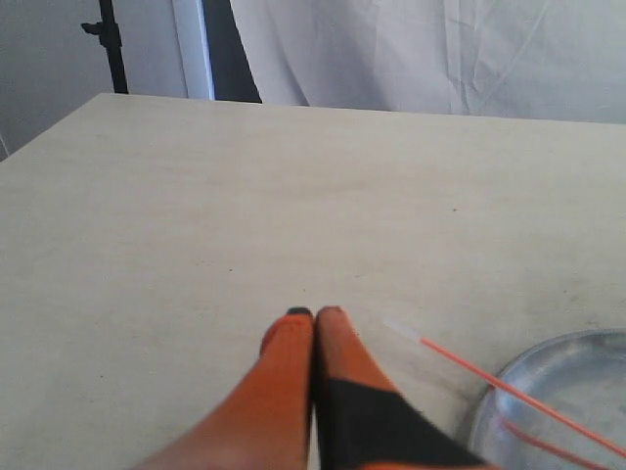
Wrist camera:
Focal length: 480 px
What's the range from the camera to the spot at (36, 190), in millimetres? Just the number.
492

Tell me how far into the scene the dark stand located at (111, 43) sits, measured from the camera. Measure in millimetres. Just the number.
769

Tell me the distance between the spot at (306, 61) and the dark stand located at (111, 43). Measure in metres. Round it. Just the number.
0.31

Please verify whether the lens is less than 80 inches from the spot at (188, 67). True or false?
true

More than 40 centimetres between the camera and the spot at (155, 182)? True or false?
true

